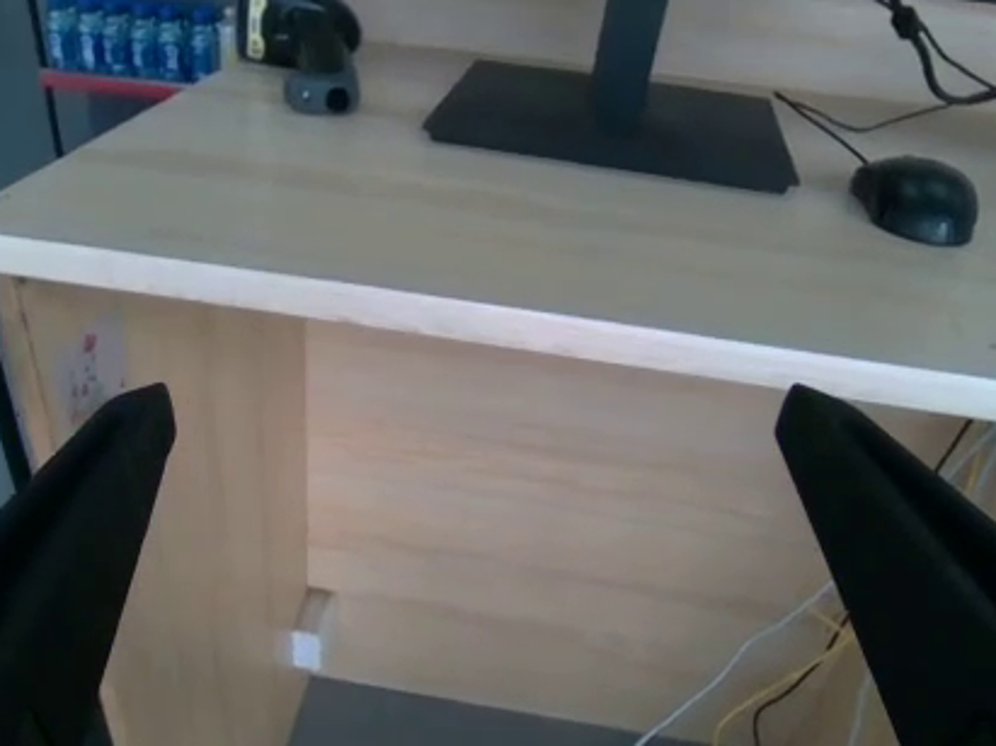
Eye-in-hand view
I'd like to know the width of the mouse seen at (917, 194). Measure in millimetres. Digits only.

69

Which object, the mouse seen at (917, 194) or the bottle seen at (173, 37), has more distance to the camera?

bottle

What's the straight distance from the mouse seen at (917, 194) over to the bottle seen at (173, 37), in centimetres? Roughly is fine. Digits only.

127

